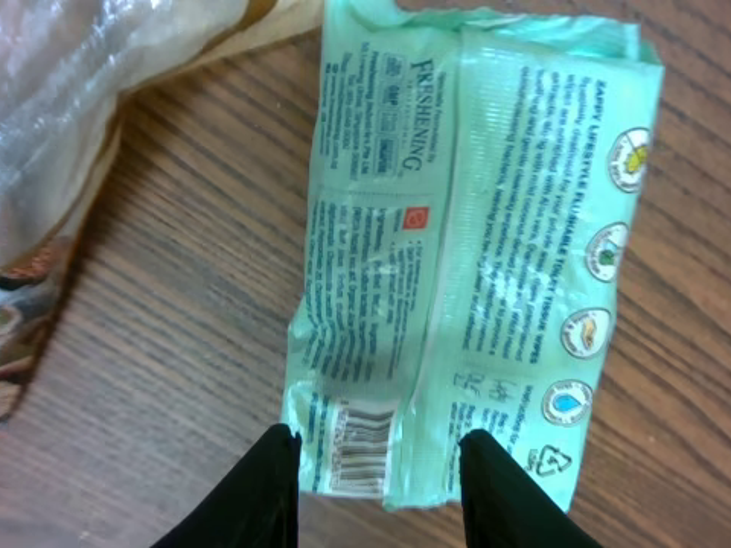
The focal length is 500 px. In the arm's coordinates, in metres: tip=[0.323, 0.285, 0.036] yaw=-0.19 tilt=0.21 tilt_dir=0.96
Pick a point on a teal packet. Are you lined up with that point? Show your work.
Teal packet: at (486, 121)
Spot straight below the gripper: (385, 403)
Error right in the image ≈ 0.019 m
Error up in the image ≈ 0.063 m
Image right, in the arm's axes = (cos(yaw), sin(yaw)) = (cos(-0.19), sin(-0.19)) = (0.982, -0.189)
Image up, in the arm's axes = (-sin(yaw), cos(yaw)) = (0.189, 0.982)
Move = error right * image right + error up * image up = 0.019 * (0.982, -0.189) + 0.063 * (0.189, 0.982) = (0.031, 0.058) m
Goal = tip + move = (0.323, 0.285) + (0.031, 0.058) = (0.354, 0.343) m
Distance to move = sqrt(0.031^2 + 0.058^2) = 0.066 m
Lined up (within 0.02 m)? 0.066 >= 0.02, so no
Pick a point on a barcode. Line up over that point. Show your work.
Barcode: at (361, 436)
Spot straight below the gripper: (385, 403)
Error right in the image ≈ -0.006 m
Error up in the image ≈ -0.008 m
Image right, in the arm's axes = (cos(yaw), sin(yaw)) = (cos(-0.19), sin(-0.19)) = (0.982, -0.189)
Image up, in the arm's axes = (-sin(yaw), cos(yaw)) = (0.189, 0.982)
Move = error right * image right + error up * image up = -0.006 * (0.982, -0.189) + (-0.008) * (0.189, 0.982) = (-0.007, -0.007) m
Goal = tip + move = (0.323, 0.285) + (-0.007, -0.007) = (0.316, 0.278) m
Distance to move = sqrt((-0.007)^2 + (-0.007)^2) = 0.010 m
Lined up already (within 0.02 m)? 0.010 < 0.02, so yes
